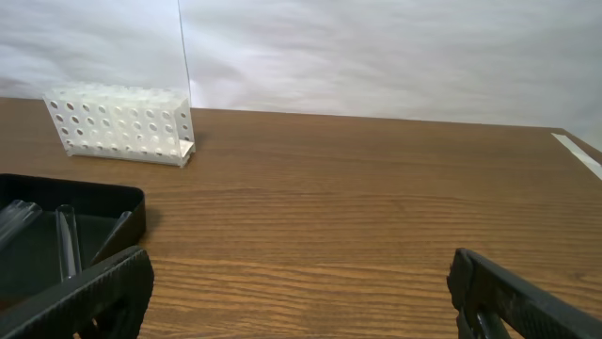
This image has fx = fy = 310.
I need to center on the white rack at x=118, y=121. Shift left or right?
left
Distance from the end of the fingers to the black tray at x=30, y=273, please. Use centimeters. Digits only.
31.2
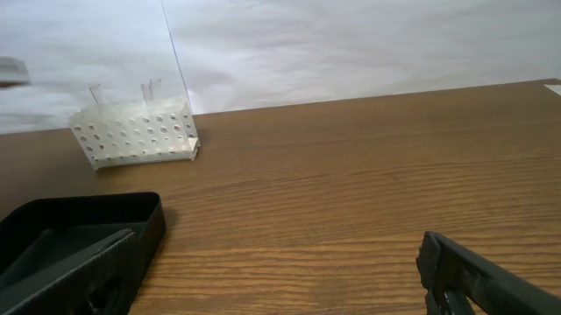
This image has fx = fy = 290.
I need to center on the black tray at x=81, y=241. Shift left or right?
left
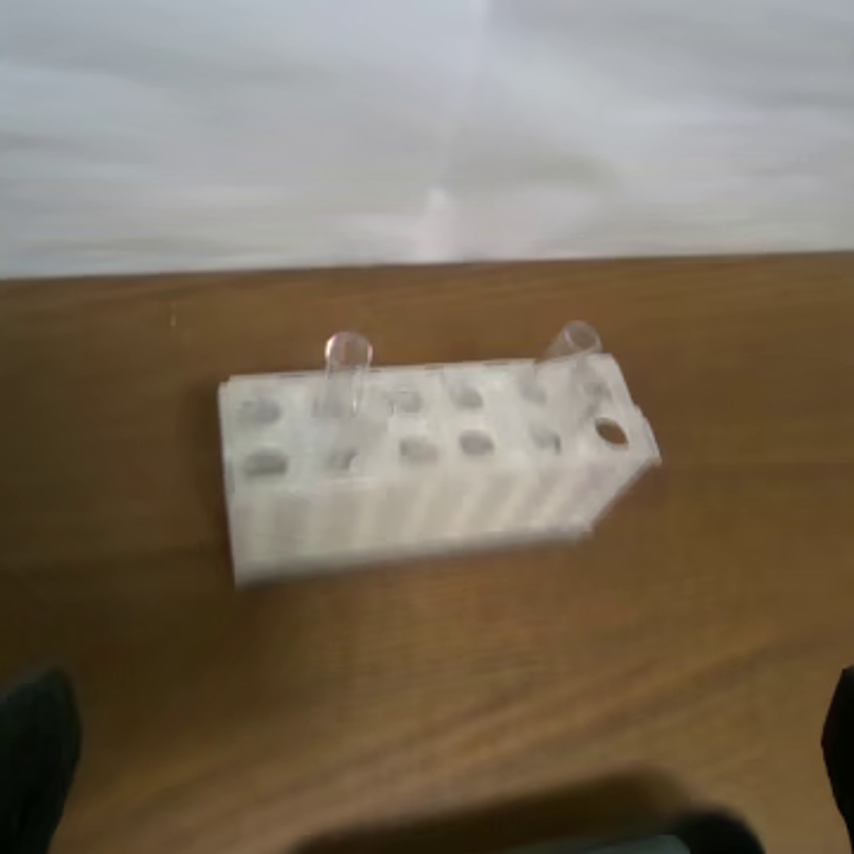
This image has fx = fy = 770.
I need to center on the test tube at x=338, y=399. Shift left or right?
left
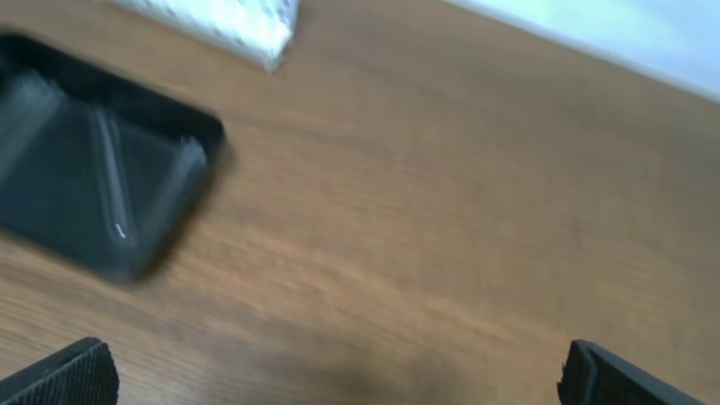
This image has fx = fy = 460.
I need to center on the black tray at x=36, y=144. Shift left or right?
left
